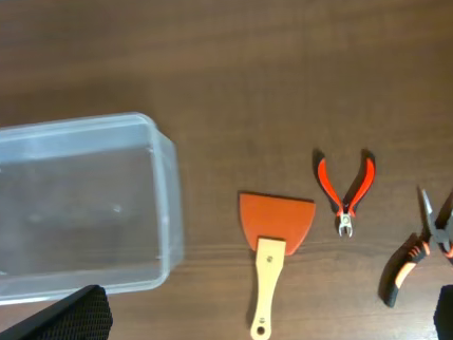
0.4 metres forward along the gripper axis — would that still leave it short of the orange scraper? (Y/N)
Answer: N.
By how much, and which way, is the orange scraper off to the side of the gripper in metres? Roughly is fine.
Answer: Right by 0.01 metres.
